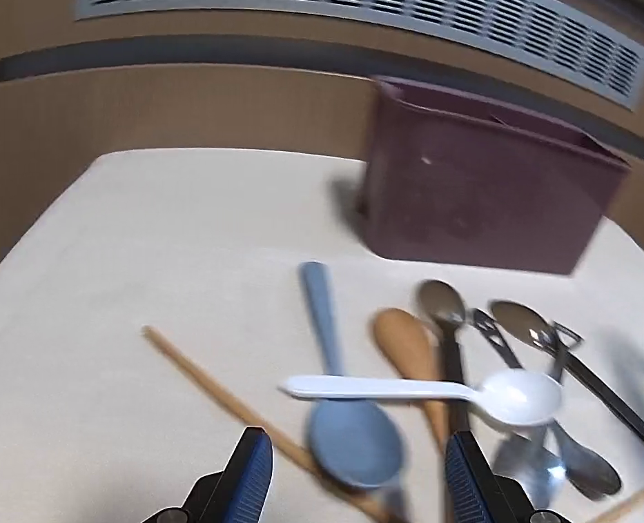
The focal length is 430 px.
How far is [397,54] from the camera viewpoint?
1.198ft

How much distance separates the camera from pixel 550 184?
25.0 cm

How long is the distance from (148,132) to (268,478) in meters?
0.385

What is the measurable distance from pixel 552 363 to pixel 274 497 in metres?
0.172

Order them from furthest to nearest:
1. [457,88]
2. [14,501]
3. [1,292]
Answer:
1. [457,88]
2. [1,292]
3. [14,501]

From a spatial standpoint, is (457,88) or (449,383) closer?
(449,383)

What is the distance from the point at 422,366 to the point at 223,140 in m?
0.310

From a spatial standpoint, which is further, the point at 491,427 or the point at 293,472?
the point at 491,427

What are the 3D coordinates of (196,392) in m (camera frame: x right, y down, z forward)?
(-0.056, 0.055, 0.173)

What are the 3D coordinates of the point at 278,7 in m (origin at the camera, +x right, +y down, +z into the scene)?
(-0.043, -0.232, 0.336)

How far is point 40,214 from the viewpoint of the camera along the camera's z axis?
0.433 meters

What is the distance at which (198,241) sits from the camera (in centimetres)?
27.1

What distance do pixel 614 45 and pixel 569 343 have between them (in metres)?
0.345

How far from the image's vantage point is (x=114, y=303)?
0.213 m

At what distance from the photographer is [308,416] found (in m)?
0.170

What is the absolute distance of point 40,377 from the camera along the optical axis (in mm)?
165

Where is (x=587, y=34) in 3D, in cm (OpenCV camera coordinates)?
(26.2, -24.9, 33.1)

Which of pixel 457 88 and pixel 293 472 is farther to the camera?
pixel 457 88

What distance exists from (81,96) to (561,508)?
0.505 m

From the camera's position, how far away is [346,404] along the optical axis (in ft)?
0.560

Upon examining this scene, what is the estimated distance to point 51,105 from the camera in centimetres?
36.7

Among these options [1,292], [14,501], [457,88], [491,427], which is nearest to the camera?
[14,501]
